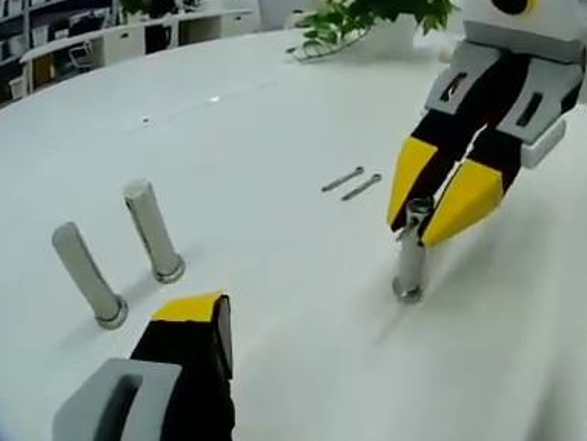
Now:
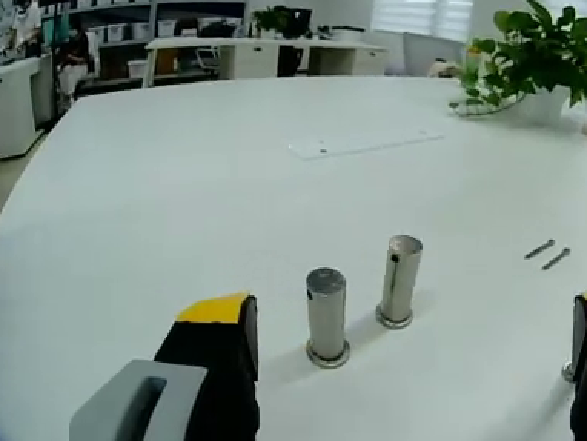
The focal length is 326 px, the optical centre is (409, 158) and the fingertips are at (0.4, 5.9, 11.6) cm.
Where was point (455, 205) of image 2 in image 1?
[259, 147]
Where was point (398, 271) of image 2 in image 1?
[140, 220]
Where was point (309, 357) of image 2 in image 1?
[97, 322]
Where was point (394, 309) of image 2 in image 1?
[158, 263]
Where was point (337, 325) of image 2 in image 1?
[99, 286]
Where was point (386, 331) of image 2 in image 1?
[160, 285]
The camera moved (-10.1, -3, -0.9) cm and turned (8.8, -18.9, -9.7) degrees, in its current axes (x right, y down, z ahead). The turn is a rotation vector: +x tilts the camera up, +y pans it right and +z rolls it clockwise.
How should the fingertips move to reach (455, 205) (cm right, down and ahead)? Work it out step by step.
In image 1: (259, 147)
Lens distortion: too large to triangulate
Depth ~ 36.8 cm
Right of the camera = (x - centre x) * depth / focal length = (455 - 409) * 36.8 / 326 = 5.2 cm
Down from the camera = (y - centre y) * depth / focal length = (205 - 158) * 36.8 / 326 = 5.3 cm
From the fingertips = (right, down, depth) - fingertips = (5.2, 5.3, 36.8) - (0.4, 5.9, 11.6) = (4.8, -0.6, 25.2) cm
Between the fingers? no
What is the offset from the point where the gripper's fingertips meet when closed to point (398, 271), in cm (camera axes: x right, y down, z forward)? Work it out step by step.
In image 1: (140, 220)
Lens distortion: too large to triangulate
Depth ~ 18.0 cm
Right of the camera ~ -0.6 cm
Down from the camera ~ 6.5 cm
From the fingertips = (right, down, depth) - fingertips = (-0.6, 6.5, 18.0) - (0.4, 5.9, 11.6) = (-1.0, 0.6, 6.4) cm
Between the fingers? no
